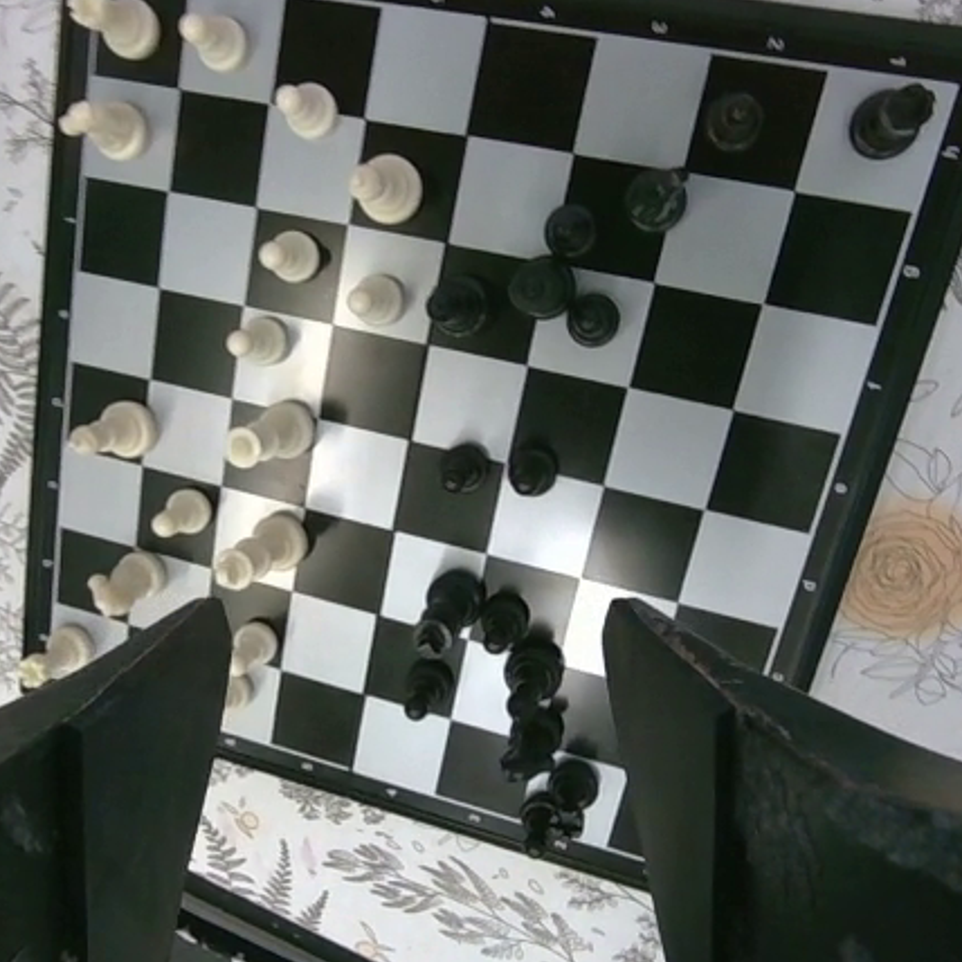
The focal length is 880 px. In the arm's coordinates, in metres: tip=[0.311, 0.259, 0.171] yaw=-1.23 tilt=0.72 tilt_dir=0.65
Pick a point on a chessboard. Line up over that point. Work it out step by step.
Chessboard: at (718, 434)
Spot straight below the gripper: (526, 494)
Error right in the picture ≈ 0.056 m
Error up in the picture ≈ 0.018 m
Picture right, in the arm's axes = (cos(yaw), sin(yaw)) = (cos(-1.23), sin(-1.23)) = (0.334, -0.942)
Picture up, in the arm's axes = (-sin(yaw), cos(yaw)) = (0.942, 0.334)
Move = error right · picture right + error up · picture up = 0.056 · (0.334, -0.942) + 0.018 · (0.942, 0.334) = (0.036, -0.047) m
Goal = tip + move = (0.311, 0.259) + (0.036, -0.047) = (0.347, 0.212) m
Distance to move = √(0.036² + (-0.047)²) = 0.059 m
Already lined up (within 0.02 m)? 0.059 ≥ 0.02, so no
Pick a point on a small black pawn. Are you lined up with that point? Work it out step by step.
Small black pawn: at (733, 118)
Spot straight below the gripper: (526, 494)
Error right in the picture ≈ 0.056 m
Error up in the picture ≈ 0.106 m
Picture right, in the arm's axes = (cos(yaw), sin(yaw)) = (cos(-1.23), sin(-1.23)) = (0.334, -0.942)
Picture up, in the arm's axes = (-sin(yaw), cos(yaw)) = (0.942, 0.334)
Move = error right · picture right + error up · picture up = 0.056 · (0.334, -0.942) + 0.106 · (0.942, 0.334) = (0.119, -0.017) m
Goal = tip + move = (0.311, 0.259) + (0.119, -0.017) = (0.430, 0.242) m
Distance to move = √(0.119² + (-0.017)²) = 0.120 m
Lined up (within 0.02 m)? 0.120 ≥ 0.02, so no
